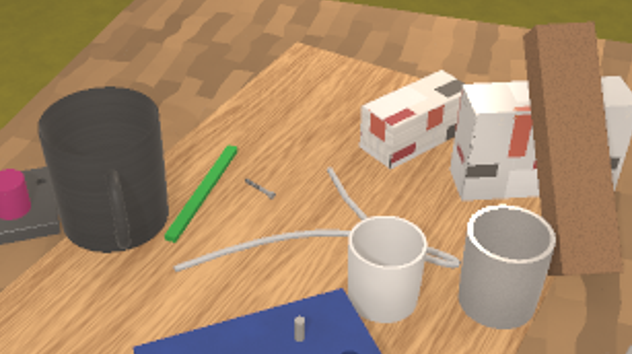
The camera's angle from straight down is 51°.
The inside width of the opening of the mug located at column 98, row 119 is 90 mm.
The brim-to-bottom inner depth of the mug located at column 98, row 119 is 93 mm.
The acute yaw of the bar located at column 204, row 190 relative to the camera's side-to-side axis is 71°.
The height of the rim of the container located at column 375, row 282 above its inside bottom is 53 mm.
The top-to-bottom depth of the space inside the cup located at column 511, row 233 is 65 mm.
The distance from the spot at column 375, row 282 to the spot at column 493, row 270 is 79 mm.
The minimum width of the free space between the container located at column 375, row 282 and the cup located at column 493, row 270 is 27 mm.
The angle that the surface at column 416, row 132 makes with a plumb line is 0°.
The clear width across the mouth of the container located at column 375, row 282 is 50 mm.
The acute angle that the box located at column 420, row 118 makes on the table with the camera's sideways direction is 38°.
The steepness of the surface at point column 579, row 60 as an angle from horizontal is 44°.
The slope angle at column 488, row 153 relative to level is 90°.
